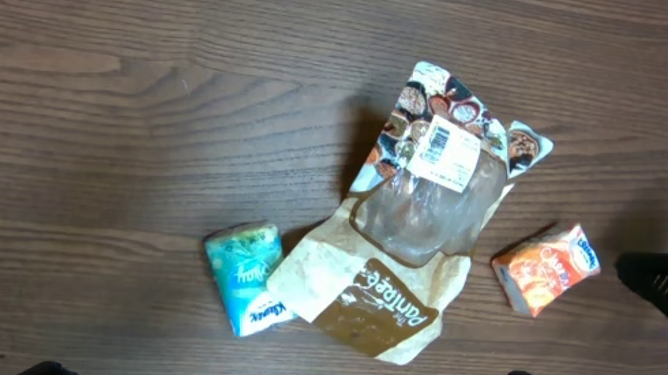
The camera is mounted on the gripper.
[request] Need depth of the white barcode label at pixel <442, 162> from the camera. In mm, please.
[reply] 295
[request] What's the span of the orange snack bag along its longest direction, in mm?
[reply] 76
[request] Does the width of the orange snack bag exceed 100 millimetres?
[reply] no
